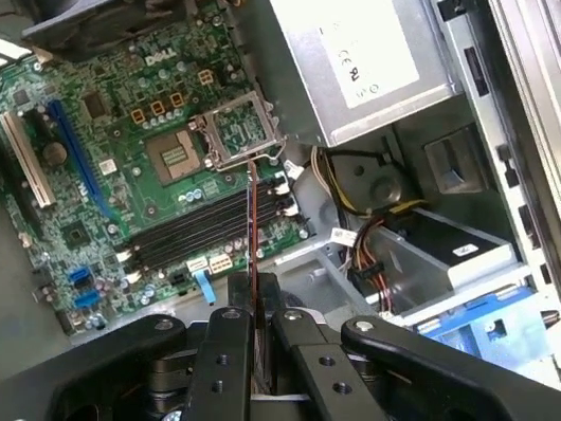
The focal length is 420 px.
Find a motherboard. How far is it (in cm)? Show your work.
Location: (114, 156)
Edge pixels: (14, 224), (270, 116)
Apparent span = sqrt((270 - 14)^2 + (224 - 116)^2) = 278 px
Actual span ≈ 24.6 cm
Distance from the camera = focal length * actual span / apparent span = 420 * 24.6 / 278 = 37.2 cm
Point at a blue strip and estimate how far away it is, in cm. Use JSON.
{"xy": [199, 275], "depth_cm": 36.3}
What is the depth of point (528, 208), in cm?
22.9
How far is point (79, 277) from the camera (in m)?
0.372
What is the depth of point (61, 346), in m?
0.375
